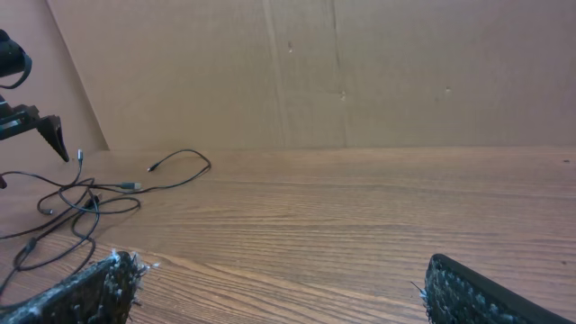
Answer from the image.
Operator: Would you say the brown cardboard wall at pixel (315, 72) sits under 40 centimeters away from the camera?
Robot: Nope.
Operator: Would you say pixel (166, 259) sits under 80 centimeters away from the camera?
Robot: Yep.
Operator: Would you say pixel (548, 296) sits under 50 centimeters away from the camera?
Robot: Yep.
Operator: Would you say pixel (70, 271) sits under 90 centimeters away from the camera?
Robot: Yep.
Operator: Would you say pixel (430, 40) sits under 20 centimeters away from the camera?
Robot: Nope.
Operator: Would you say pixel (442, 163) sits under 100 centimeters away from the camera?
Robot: Yep.
